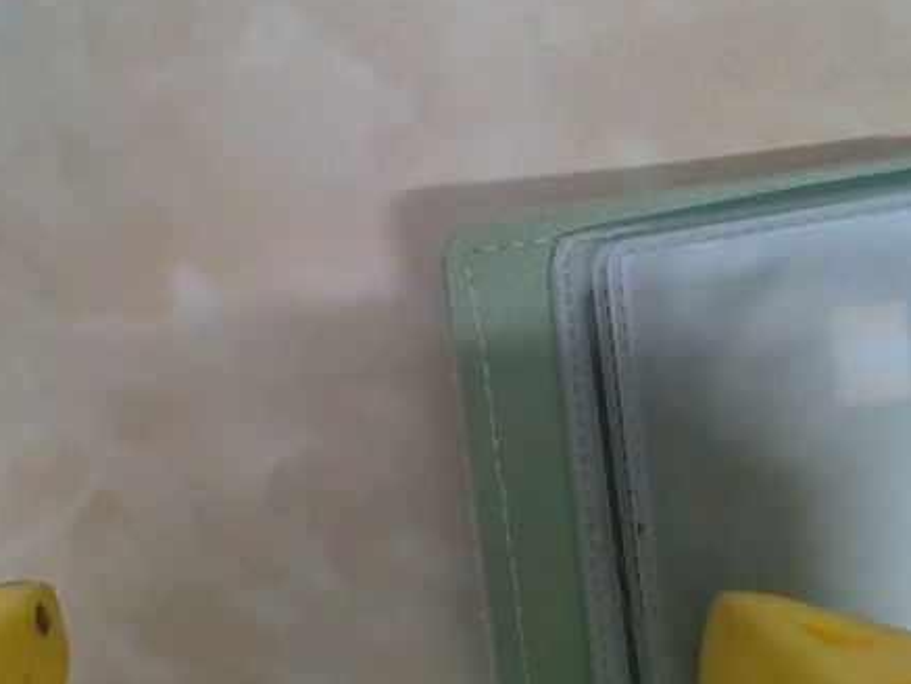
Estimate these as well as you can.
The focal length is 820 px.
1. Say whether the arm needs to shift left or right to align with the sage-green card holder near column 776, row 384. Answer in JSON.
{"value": "right"}
